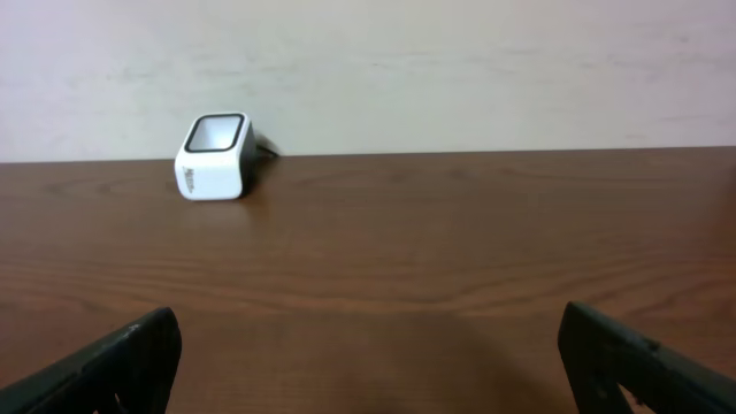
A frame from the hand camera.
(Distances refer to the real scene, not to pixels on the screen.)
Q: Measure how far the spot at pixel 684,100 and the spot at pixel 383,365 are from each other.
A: About 22.7 inches, straight-line.
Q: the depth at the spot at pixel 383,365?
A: 10.6 inches or so.
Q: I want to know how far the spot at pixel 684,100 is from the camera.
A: The spot at pixel 684,100 sits about 20.7 inches away.
